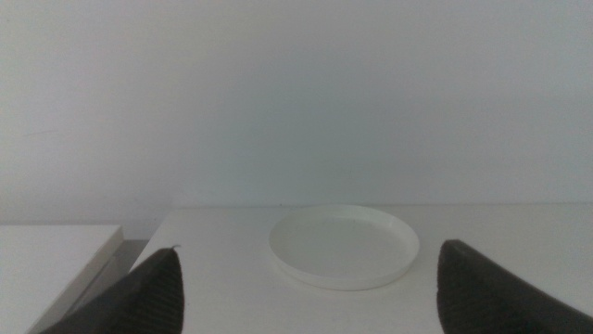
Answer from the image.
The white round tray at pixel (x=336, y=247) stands 0.018 meters high.
